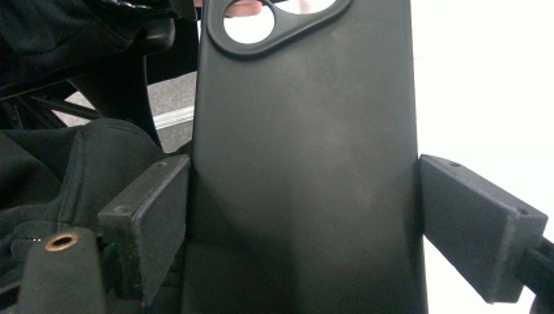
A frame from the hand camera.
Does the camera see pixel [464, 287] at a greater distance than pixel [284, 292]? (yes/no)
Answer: Yes
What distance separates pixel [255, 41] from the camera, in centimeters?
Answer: 8.8 cm
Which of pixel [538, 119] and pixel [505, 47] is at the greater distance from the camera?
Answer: Pixel [505, 47]
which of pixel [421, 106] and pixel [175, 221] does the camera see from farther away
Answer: Pixel [421, 106]
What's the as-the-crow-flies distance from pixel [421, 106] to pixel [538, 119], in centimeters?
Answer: 9.5 cm
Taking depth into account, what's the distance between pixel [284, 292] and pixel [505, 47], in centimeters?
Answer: 37.9 cm
